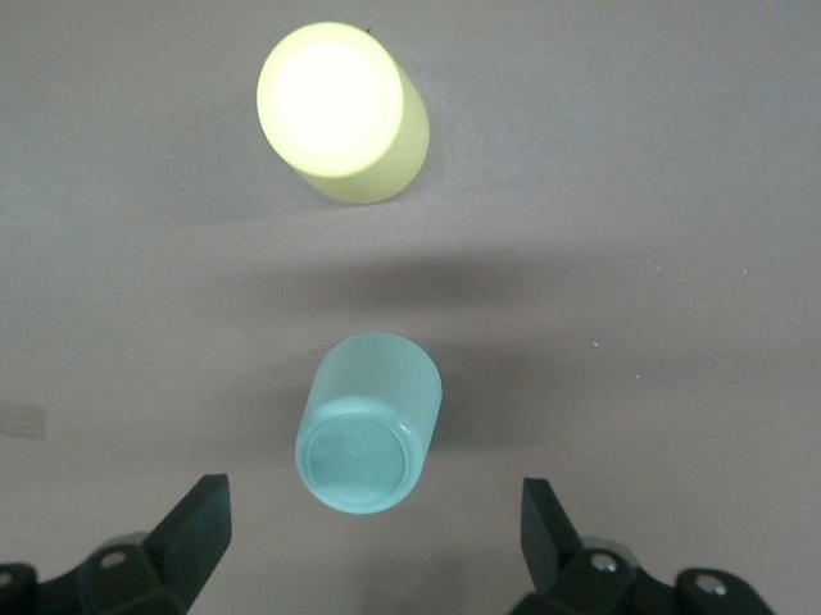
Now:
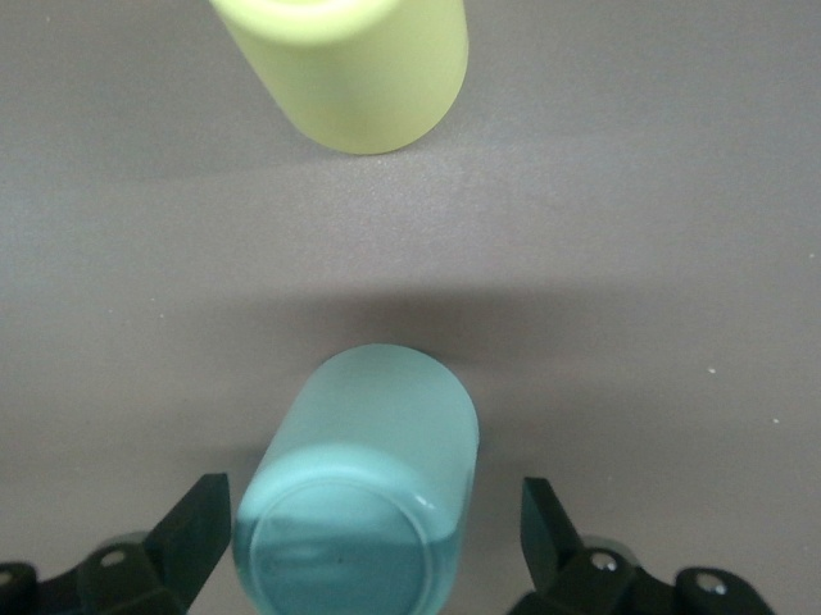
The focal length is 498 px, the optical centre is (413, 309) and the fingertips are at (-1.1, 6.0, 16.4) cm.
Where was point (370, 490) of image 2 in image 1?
[374, 421]
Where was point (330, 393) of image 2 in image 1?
[343, 366]
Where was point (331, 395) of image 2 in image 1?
[344, 366]
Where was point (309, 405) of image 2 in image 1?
[329, 373]
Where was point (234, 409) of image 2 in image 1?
[272, 378]
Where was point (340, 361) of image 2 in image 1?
[347, 344]
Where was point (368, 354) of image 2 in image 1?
[367, 339]
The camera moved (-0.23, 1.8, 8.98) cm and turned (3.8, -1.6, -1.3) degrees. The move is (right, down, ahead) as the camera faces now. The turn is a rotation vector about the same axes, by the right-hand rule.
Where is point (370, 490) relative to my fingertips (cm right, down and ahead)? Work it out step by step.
Same point in image 1: (374, 421)
Lens distortion: small
Without the rotation = (374, 421) rotated by (-3.8, 1.6, 1.3) degrees = (384, 455)
Disparity in y = 455 - 490 = -35 px
Pixels from centre = 455 - 309 = 146 px
Depth = (focal length · move down - pixels from centre · move ahead) / disparity = (498 · 1.8 - 146 · 8.98) / (-35) = (896.4 - 1311.08) / (-35) = -414.68 / (-35) = 11.8 cm
Right of the camera = (x - centre x) · depth / focal length = (370 - 413) · 11.8 / 498 = -1.0 cm
Down from the camera = (y - centre y) · depth / focal length = (490 - 309) · 11.8 / 498 = 4.3 cm
From the fingertips = (right, down, depth) - fingertips = (-1.0, 4.3, 11.8) - (-1.1, 6.0, 16.4) = (0.1, -1.7, -4.6) cm
Would closing now pinch that exact spot? no
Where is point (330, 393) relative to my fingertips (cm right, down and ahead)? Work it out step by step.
Same point in image 1: (343, 366)
Lens distortion: small
Without the rotation = (343, 366) rotated by (-3.8, 1.6, 1.3) degrees = (355, 398)
Disparity in x = 355 - 330 = 25 px
Pixels from centre = 355 - 413 = -58 px
Depth = (focal length · move right - pixels from centre · move ahead) / disparity = (498 · (-0.23) - (-58) · 8.98) / 25 = (-114.54 - (-520.84)) / 25 = 406.3 / 25 = 16.3 cm
Right of the camera = (x - centre x) · depth / focal length = (330 - 413) · 16.3 / 498 = -2.7 cm
Down from the camera = (y - centre y) · depth / focal length = (393 - 309) · 16.3 / 498 = 2.7 cm
From the fingertips = (right, down, depth) - fingertips = (-2.7, 2.7, 16.3) - (-1.1, 6.0, 16.4) = (-1.6, -3.3, -0.1) cm
Would closing now pinch that exact spot? no
